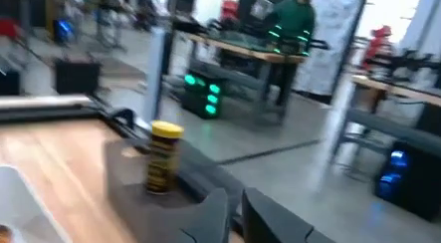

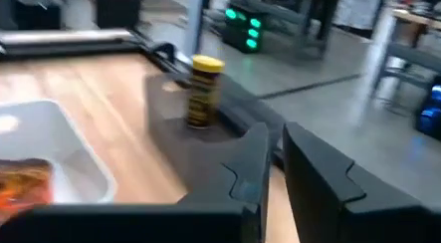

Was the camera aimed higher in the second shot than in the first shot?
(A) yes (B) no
B
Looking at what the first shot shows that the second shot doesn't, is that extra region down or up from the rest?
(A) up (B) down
A
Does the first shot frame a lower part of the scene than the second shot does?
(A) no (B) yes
A
